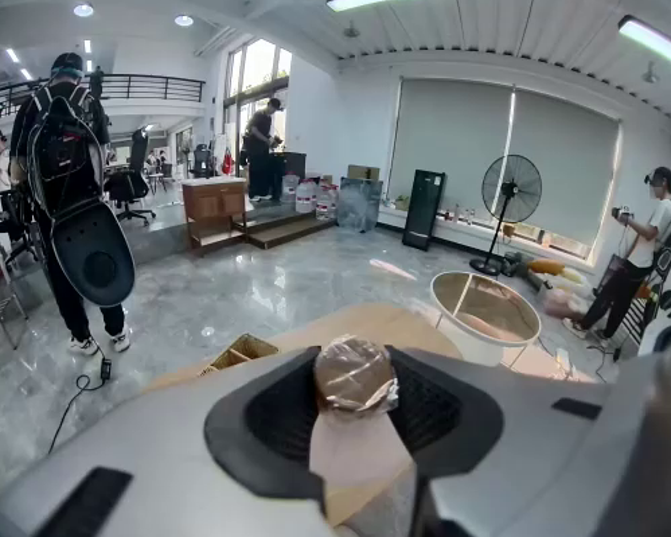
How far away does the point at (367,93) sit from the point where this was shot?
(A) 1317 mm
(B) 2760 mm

(B)

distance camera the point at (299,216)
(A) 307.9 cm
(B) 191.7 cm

(A)

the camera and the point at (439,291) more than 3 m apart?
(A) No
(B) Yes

(A)

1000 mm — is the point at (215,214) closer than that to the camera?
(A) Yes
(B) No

(B)

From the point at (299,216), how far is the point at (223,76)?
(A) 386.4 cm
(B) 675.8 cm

(B)

